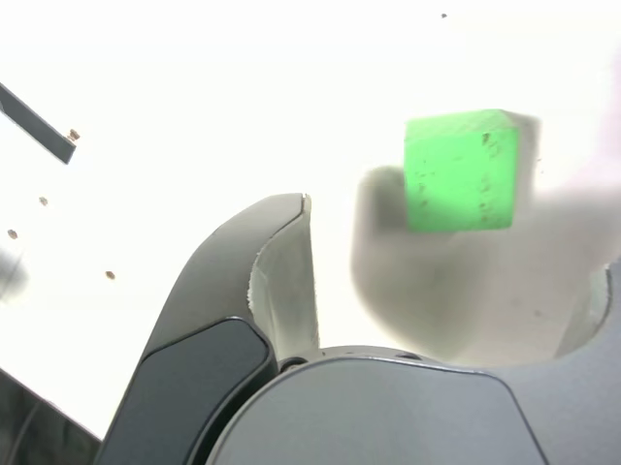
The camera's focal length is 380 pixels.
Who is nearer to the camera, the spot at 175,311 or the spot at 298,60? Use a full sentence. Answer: Of the two, the spot at 175,311 and the spot at 298,60, the one nearest the camera is the spot at 175,311.
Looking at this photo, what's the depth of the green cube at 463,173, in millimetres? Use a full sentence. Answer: Along the camera's viewing axis, the green cube at 463,173 is 138 mm out.
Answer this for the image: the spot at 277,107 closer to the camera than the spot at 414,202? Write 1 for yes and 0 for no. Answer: 0
